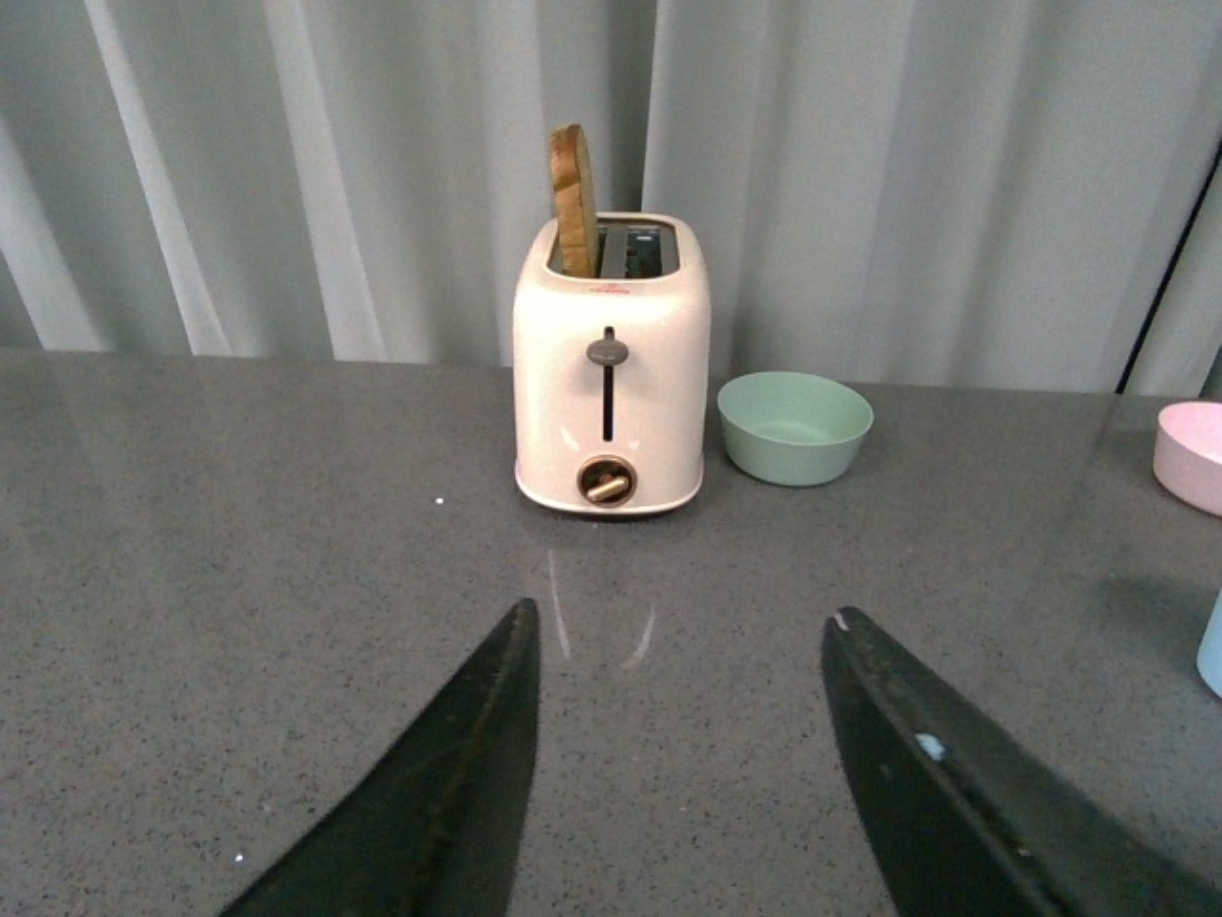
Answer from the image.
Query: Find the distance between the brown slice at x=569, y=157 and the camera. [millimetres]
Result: 483
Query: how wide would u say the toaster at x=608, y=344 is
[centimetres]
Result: 12.1
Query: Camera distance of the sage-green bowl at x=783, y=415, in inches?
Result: 25.8
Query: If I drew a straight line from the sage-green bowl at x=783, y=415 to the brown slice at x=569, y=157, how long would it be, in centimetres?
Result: 28.8
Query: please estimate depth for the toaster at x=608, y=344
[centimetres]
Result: 43.8
